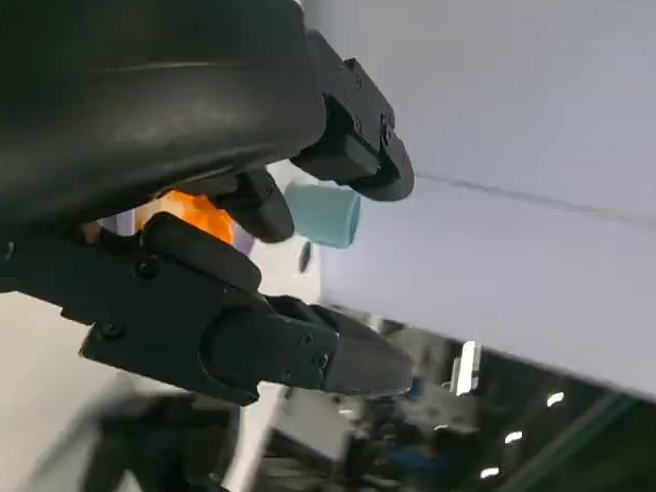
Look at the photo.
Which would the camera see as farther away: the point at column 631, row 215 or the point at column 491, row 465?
The point at column 491, row 465.
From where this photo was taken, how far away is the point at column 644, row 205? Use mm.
478 mm.
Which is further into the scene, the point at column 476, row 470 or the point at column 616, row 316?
The point at column 476, row 470.
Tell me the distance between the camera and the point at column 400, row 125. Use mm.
536 mm.
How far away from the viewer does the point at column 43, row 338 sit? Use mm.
194 mm.
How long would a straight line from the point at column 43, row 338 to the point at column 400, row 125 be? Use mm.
455 mm.
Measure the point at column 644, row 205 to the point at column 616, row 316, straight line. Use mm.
193 mm.
